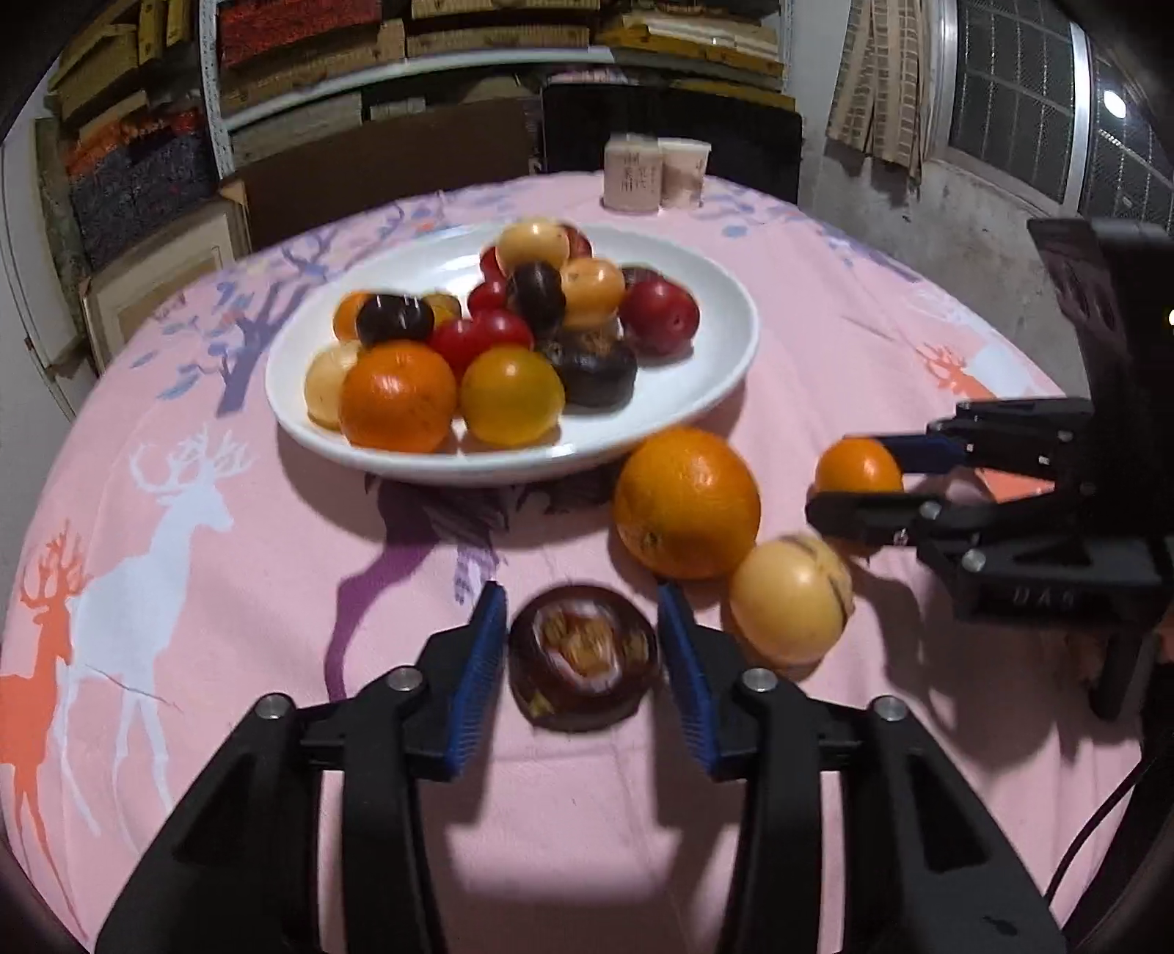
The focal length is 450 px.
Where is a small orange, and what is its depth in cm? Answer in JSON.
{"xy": [687, 508], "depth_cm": 12.2}
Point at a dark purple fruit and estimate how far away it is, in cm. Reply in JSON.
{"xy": [385, 316], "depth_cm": 15.4}
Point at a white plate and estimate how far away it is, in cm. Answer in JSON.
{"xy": [679, 392], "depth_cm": 19.8}
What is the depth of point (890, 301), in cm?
30.9
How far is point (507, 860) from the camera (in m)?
0.088
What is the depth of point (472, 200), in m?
0.467
